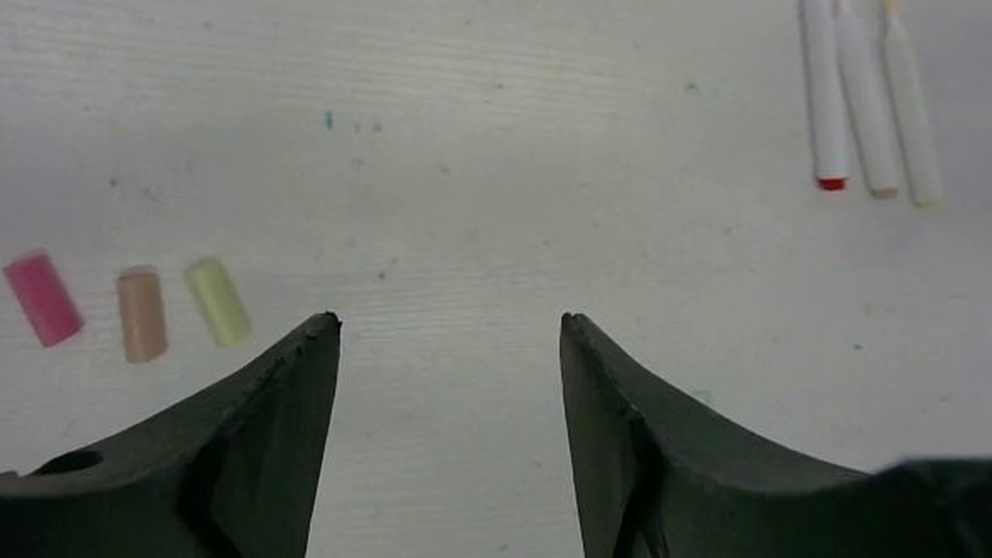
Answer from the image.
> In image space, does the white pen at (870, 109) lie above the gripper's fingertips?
Yes.
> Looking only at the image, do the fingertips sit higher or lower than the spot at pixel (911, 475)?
Higher.
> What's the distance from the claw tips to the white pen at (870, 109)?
0.264 meters.
